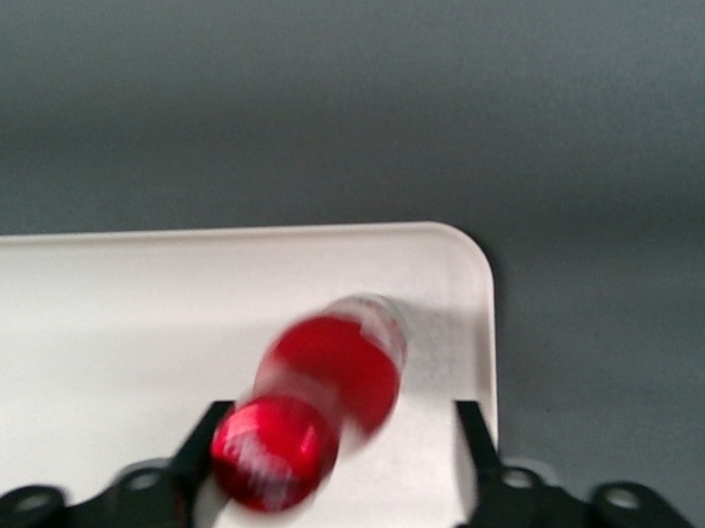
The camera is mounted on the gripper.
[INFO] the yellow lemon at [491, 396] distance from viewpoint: Not in view
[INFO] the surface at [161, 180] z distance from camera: 31.9 cm
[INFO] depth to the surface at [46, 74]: 32.7 cm
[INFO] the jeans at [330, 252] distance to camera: Not in this picture
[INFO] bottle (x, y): [331, 386]
